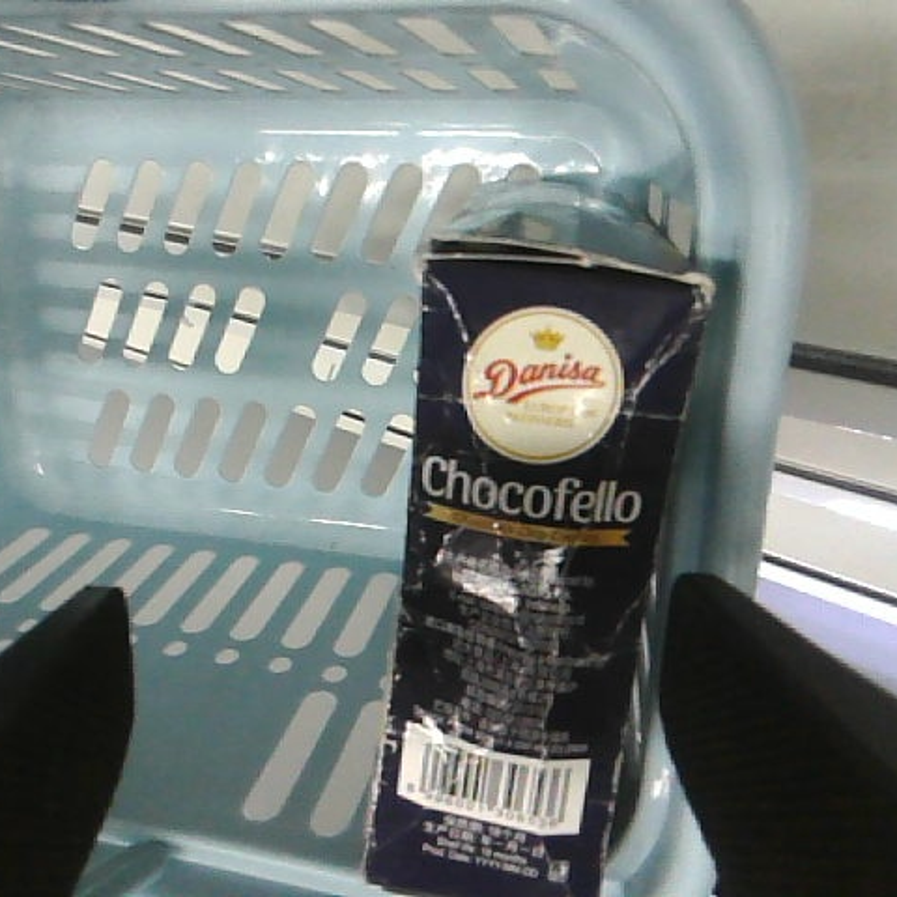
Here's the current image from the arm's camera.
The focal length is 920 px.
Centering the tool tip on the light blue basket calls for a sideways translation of 9.6 centimeters to the left.
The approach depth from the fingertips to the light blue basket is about 22.0 centimeters.
